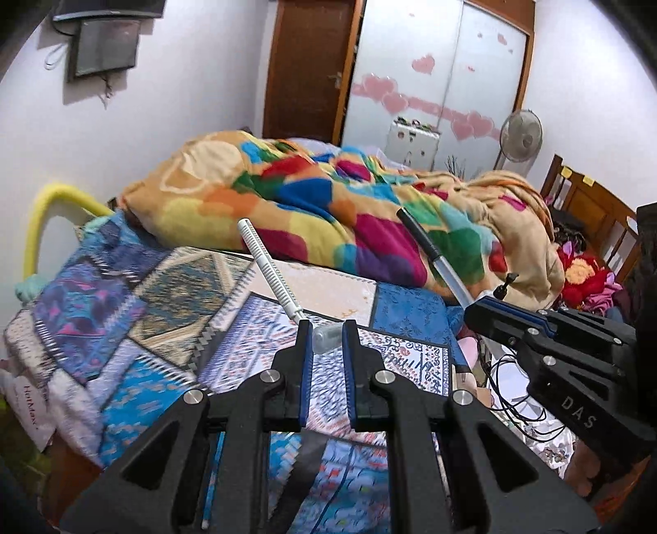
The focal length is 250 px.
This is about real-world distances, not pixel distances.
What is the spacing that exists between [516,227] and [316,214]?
520 millimetres

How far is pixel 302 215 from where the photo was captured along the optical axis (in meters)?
0.523

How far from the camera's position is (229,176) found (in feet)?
1.940

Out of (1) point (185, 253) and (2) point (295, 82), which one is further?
(2) point (295, 82)

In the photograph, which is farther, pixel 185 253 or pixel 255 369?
pixel 185 253

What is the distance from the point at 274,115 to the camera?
241.7cm

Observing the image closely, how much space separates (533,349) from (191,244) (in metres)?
0.567

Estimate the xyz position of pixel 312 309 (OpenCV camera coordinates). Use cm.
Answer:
(-2.5, 6.9, 38.0)

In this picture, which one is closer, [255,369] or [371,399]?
[371,399]

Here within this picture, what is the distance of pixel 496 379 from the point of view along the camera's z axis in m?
0.373

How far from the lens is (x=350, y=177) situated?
0.859 metres

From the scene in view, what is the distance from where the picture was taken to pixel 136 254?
410 mm

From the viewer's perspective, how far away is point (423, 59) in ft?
4.617

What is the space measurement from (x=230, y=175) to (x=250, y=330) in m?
0.442

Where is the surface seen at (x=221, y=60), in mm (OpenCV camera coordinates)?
(-873, -1655, 1391)

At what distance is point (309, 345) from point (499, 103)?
98.03 inches

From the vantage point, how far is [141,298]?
1.120 feet
